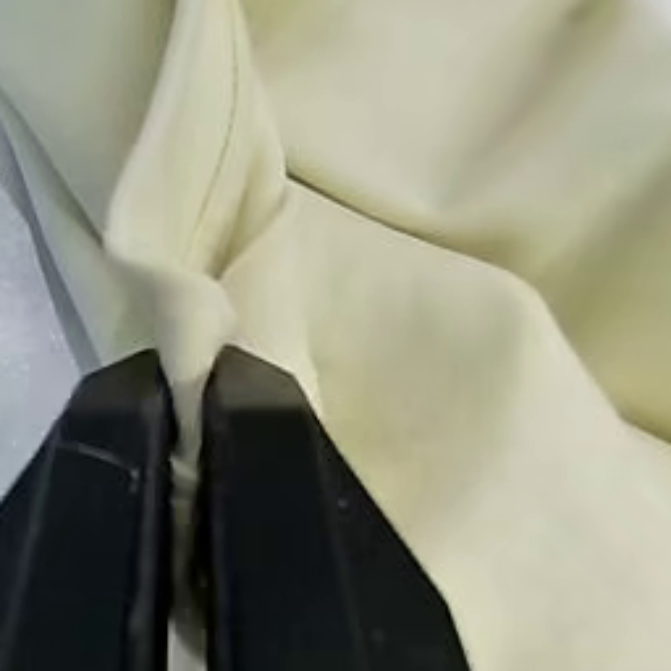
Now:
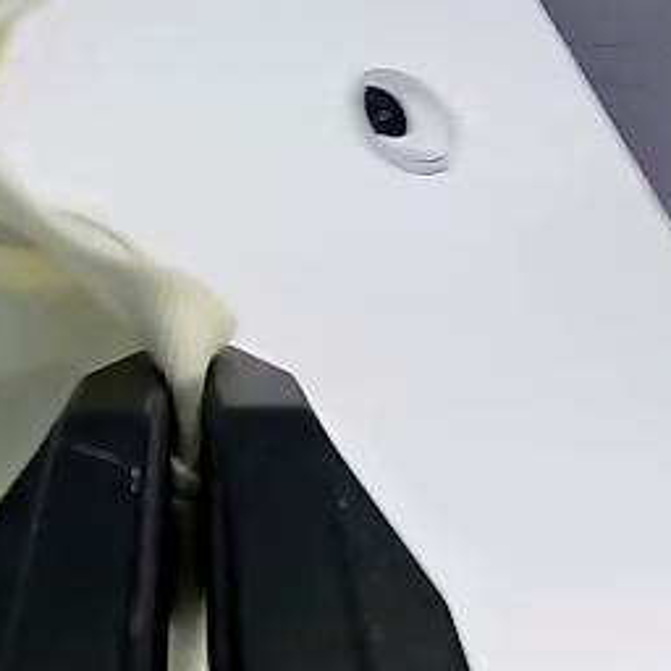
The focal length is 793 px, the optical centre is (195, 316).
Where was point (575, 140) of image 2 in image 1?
out of view
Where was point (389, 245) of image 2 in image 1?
out of view
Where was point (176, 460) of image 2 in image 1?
on the gripper
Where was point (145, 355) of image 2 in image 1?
on the gripper
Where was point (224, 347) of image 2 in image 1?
on the gripper
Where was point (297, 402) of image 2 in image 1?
on the gripper
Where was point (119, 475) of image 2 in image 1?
on the gripper
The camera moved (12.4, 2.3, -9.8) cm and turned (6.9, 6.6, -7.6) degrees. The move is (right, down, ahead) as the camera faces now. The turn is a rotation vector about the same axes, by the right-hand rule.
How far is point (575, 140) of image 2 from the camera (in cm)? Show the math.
In image 1: out of view, so can't triangulate
Depth: about 40.8 cm
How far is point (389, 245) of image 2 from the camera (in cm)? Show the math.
In image 1: out of view, so can't triangulate
Depth: about 32.5 cm
